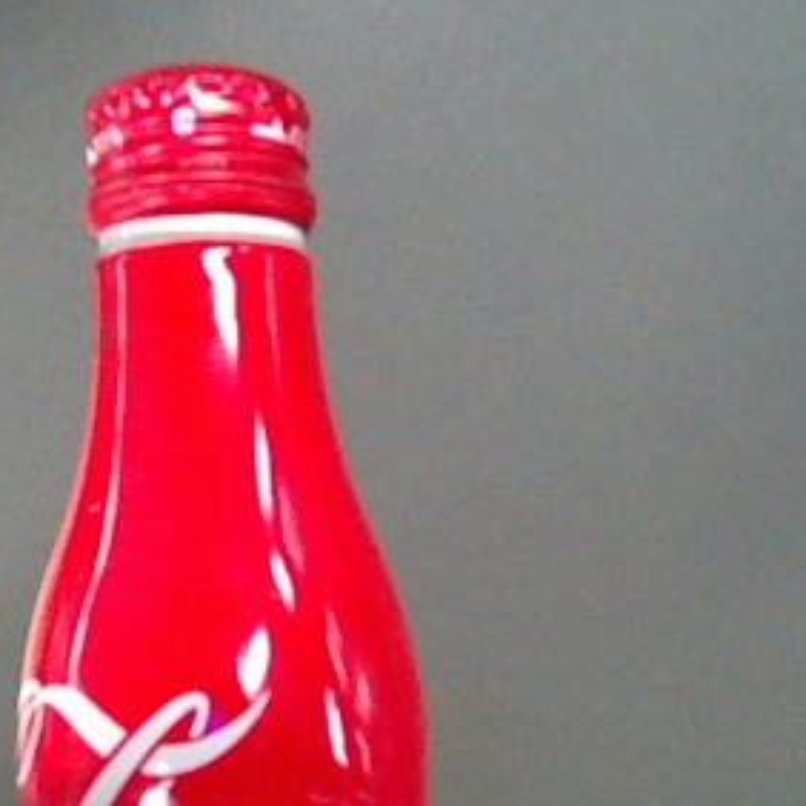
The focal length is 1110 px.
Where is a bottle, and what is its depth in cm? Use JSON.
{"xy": [221, 701], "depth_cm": 11.6}
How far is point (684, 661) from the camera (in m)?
0.532
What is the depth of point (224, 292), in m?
0.122
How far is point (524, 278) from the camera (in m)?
0.477
